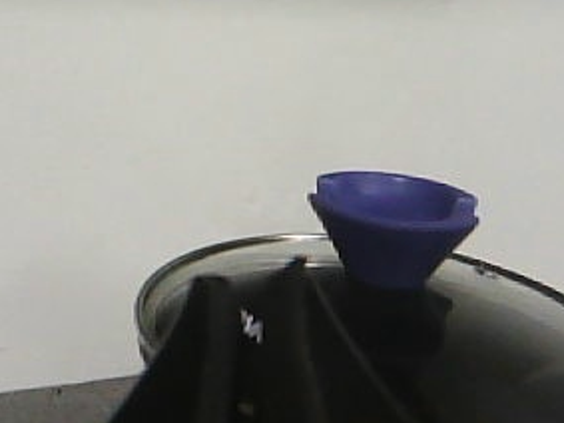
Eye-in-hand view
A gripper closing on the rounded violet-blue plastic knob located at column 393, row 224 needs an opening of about 4 cm.
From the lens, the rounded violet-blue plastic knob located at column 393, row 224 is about 31 cm away.
